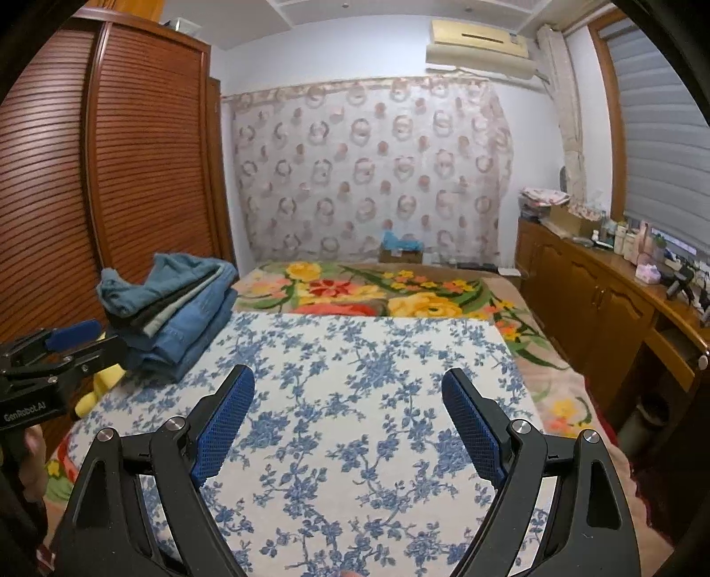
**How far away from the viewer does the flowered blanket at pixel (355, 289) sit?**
1.31 m.

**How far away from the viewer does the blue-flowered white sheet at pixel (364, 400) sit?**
0.35 m.

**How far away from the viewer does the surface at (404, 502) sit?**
0.21 m.

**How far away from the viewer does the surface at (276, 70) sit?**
1.67 m.

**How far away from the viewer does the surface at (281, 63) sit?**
1.64 m.

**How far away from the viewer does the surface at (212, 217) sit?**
1.29 m.

